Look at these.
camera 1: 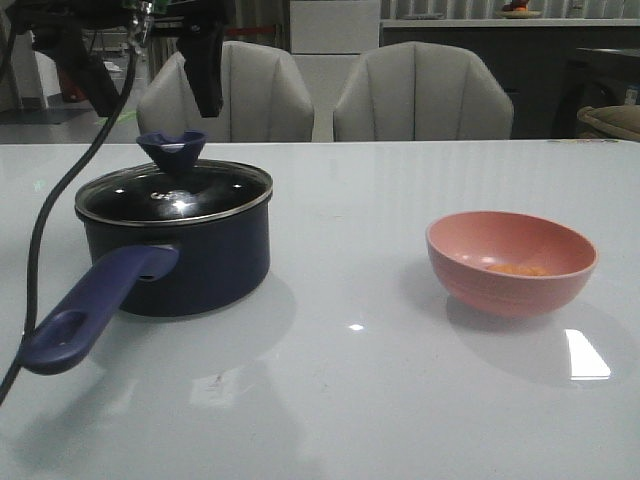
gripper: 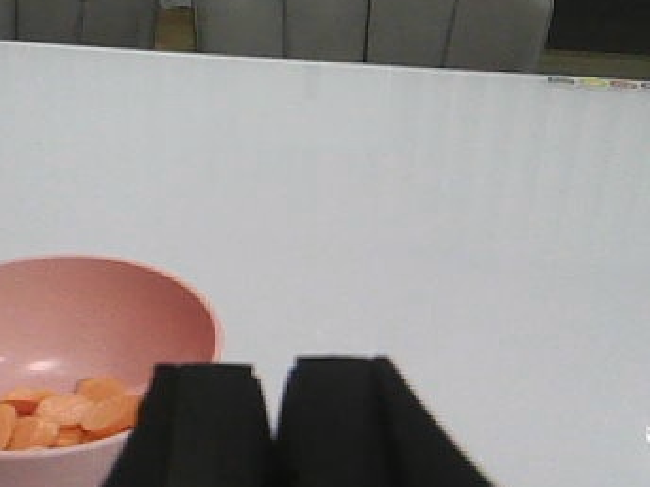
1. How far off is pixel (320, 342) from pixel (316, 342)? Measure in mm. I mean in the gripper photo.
2
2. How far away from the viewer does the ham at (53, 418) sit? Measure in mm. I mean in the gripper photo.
381
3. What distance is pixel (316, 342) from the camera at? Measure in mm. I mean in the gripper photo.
475
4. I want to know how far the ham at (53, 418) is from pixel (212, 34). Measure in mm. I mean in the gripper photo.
907
